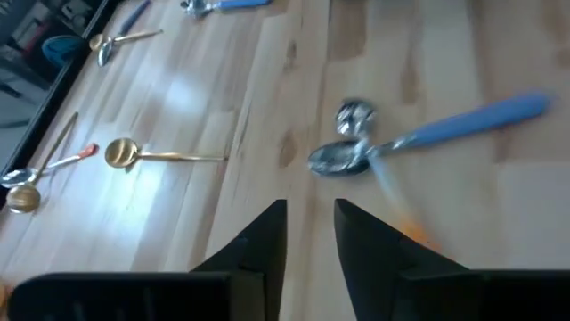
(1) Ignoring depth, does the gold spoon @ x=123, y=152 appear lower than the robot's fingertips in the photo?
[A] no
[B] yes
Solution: [A] no
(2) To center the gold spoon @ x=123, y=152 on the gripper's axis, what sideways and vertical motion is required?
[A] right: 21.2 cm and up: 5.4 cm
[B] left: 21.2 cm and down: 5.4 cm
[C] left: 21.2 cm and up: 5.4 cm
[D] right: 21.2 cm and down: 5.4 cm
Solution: [B] left: 21.2 cm and down: 5.4 cm
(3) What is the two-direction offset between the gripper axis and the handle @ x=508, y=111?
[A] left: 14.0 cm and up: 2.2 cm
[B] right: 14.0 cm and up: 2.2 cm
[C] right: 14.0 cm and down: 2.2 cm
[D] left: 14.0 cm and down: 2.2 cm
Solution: [B] right: 14.0 cm and up: 2.2 cm
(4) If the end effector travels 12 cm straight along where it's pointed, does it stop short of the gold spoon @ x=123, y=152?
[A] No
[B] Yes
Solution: [B] Yes
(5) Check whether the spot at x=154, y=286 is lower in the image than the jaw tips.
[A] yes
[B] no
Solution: [A] yes
